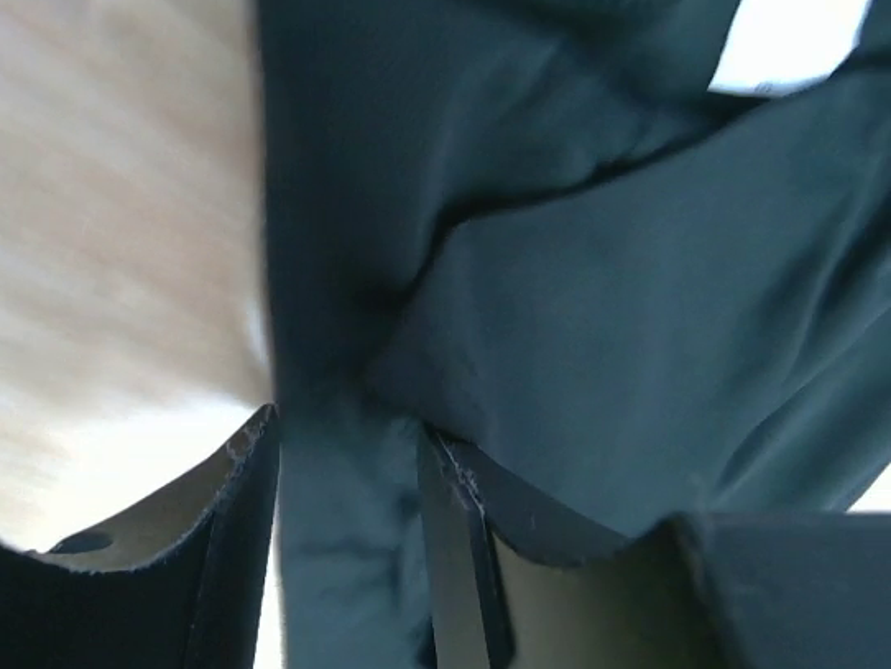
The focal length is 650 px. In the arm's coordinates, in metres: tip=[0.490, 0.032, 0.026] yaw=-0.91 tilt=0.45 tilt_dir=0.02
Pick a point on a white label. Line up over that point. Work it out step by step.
White label: at (804, 7)
Where the gripper would land: (342, 401)
Error right in the image ≈ 0.098 m
Error up in the image ≈ 0.086 m
Image right, in the arm's axes = (cos(yaw), sin(yaw)) = (cos(-0.91), sin(-0.91)) = (0.614, -0.790)
Image up, in the arm's axes = (-sin(yaw), cos(yaw)) = (0.790, 0.614)
Move = error right * image right + error up * image up = 0.098 * (0.614, -0.790) + 0.086 * (0.790, 0.614) = (0.128, -0.025) m
Goal = tip + move = (0.490, 0.032) + (0.128, -0.025) = (0.618, 0.007) m
Distance to move = sqrt(0.128^2 + (-0.025)^2) = 0.130 m
Lined up before moving (within 0.02 m)? 0.130 >= 0.02, so no
